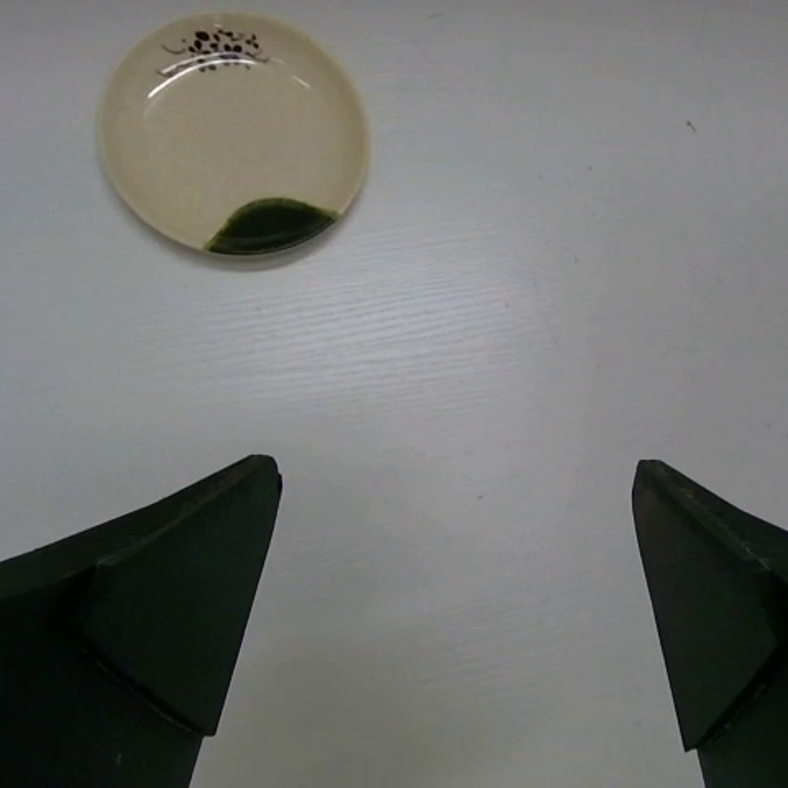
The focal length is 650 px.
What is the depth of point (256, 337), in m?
0.379
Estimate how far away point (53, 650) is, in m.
0.074
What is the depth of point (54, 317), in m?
0.356
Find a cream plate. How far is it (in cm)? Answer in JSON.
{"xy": [233, 140], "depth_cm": 38.5}
